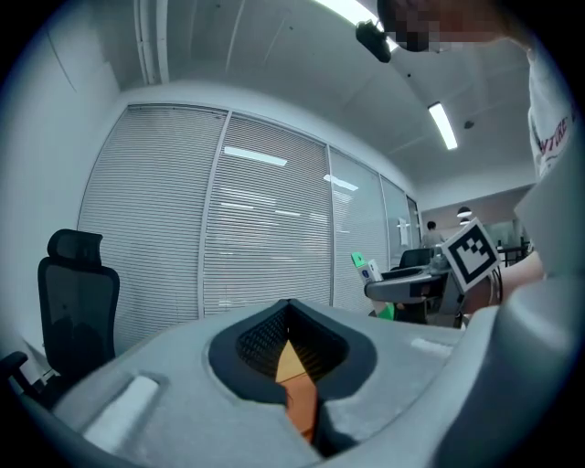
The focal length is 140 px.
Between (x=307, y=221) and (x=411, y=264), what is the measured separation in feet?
3.202

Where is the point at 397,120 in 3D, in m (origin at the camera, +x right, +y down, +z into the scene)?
(2.143, -2.277, 1.932)

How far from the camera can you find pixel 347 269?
1366 millimetres

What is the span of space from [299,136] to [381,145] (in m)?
2.157

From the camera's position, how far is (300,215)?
3.923 feet

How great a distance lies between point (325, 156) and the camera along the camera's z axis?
1.466m

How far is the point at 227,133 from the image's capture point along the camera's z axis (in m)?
0.989

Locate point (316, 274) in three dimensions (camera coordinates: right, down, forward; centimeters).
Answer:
(22.2, 38.4, 119.0)

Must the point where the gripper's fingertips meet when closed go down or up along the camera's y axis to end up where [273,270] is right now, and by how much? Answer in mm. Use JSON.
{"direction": "down", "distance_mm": 240}

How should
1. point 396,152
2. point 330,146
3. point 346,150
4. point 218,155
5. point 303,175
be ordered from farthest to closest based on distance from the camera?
1. point 396,152
2. point 346,150
3. point 330,146
4. point 303,175
5. point 218,155

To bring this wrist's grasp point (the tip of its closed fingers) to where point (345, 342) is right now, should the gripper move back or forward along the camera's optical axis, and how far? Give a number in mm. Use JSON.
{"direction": "back", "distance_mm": 53}

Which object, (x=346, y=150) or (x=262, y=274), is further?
(x=346, y=150)

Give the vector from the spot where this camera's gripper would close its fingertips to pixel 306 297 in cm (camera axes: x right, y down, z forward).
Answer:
(11.9, 51.2, 100.4)

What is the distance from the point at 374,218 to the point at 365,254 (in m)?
0.554

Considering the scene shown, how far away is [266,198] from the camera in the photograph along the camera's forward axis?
1076mm

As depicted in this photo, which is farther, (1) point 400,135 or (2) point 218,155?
(1) point 400,135

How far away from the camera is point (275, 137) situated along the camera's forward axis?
1199mm

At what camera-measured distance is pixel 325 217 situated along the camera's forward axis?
4.348 ft

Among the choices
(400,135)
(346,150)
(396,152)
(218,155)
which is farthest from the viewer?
(396,152)

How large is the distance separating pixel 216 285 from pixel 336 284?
1.062 meters

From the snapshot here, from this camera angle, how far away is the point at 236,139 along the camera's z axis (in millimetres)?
1023

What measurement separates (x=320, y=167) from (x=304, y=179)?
0.289 m

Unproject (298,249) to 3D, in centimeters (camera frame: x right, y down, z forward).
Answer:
(5.5, 14.5, 114.4)

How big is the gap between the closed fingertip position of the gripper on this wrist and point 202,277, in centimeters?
93.4

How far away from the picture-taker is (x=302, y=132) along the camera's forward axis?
1.322 metres

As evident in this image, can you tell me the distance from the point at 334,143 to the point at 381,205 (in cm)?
114.1

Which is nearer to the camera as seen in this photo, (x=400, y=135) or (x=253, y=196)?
(x=253, y=196)
